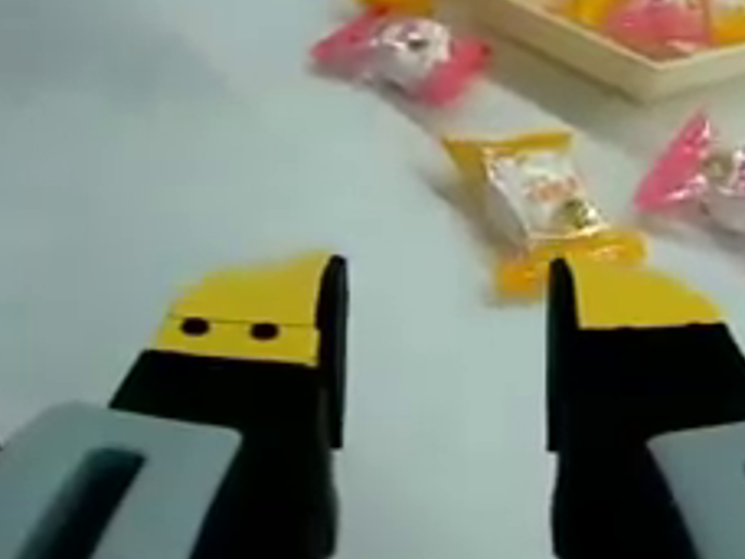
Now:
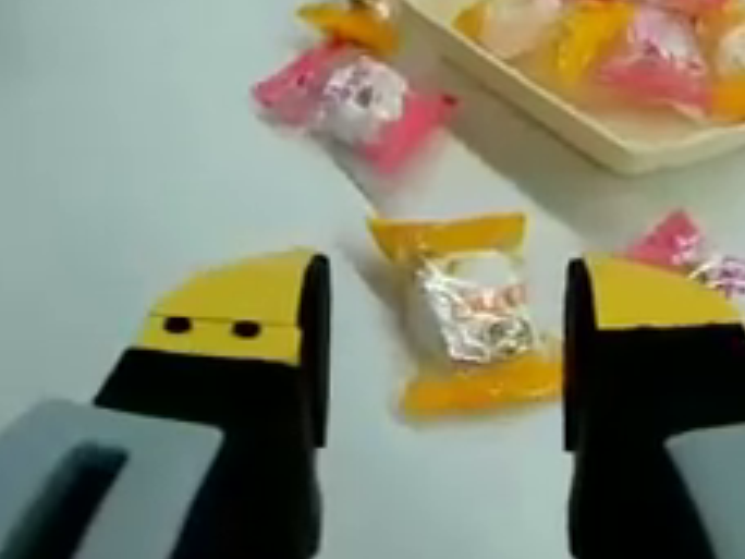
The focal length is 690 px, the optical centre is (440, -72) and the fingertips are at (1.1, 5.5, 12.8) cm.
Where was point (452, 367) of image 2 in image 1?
[532, 247]
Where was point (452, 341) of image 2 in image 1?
[530, 224]
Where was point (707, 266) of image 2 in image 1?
[731, 155]
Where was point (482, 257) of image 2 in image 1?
[544, 155]
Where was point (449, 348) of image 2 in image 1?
[527, 231]
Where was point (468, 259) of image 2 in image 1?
[533, 156]
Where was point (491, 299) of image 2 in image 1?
[561, 182]
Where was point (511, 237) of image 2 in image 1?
[562, 146]
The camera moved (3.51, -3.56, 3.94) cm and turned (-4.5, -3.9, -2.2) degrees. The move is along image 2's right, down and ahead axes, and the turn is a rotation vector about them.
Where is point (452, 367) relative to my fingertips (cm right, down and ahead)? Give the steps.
In image 1: (532, 247)
Lens distortion: too large to triangulate
Estimated depth ≈ 16.1 cm
Right of the camera ≈ 0.3 cm
Down from the camera ≈ 12.0 cm
Offset = (right, down, depth) - fingertips = (0.3, 12.0, 16.1) - (1.1, 5.5, 12.8) = (-0.8, 6.5, 3.3) cm
Is that point where the fingertips would close? no
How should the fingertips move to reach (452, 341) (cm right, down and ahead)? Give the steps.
In image 1: (530, 224)
Lens distortion: too large to triangulate
Estimated depth ≈ 16.4 cm
Right of the camera ≈ 0.3 cm
Down from the camera ≈ 11.3 cm
Offset = (right, down, depth) - fingertips = (0.3, 11.3, 16.4) - (1.1, 5.5, 12.8) = (-0.8, 5.8, 3.6) cm
Is that point where the fingertips would close? no
